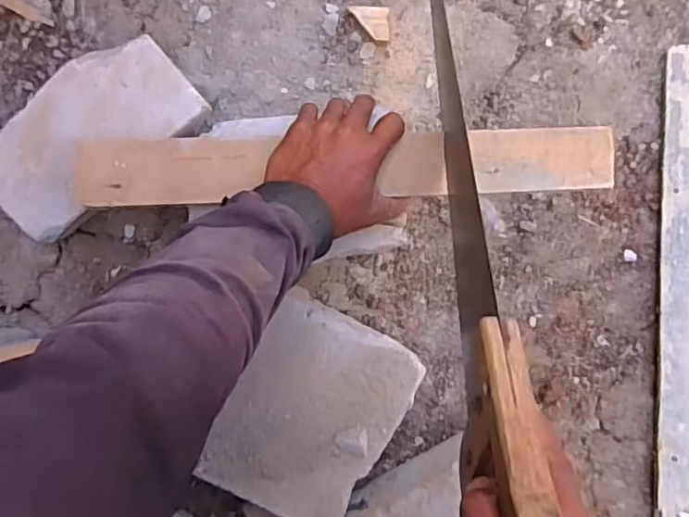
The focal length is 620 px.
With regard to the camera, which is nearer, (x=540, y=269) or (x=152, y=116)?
(x=152, y=116)

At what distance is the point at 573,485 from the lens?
1.154 ft

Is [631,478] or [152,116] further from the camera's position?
[631,478]

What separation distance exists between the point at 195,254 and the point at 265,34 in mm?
340

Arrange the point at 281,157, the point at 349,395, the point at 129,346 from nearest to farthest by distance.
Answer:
the point at 129,346 < the point at 281,157 < the point at 349,395

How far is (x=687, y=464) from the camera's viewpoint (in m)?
0.643

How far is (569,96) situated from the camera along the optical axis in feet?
2.128

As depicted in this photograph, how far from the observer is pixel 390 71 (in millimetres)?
634

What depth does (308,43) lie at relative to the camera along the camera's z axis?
2.069 feet

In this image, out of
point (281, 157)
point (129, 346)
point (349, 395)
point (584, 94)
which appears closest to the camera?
point (129, 346)

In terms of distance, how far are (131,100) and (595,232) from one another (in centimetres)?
48.1

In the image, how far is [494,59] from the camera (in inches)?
25.34

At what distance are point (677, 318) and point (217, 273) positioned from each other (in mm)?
513

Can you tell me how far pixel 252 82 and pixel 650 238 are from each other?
0.451m

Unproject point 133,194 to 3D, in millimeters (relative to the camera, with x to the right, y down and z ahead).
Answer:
(-175, -54, 514)

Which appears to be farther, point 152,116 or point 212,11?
point 212,11

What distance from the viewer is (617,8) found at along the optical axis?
0.644 metres

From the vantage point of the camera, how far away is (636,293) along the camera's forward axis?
26.40 inches

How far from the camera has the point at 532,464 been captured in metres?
0.340

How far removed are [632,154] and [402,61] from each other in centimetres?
26.4

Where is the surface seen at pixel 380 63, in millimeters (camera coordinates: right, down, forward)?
(37, -201, 635)

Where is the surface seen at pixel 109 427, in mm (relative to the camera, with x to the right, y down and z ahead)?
(-89, 64, 233)

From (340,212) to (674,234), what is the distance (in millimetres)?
381
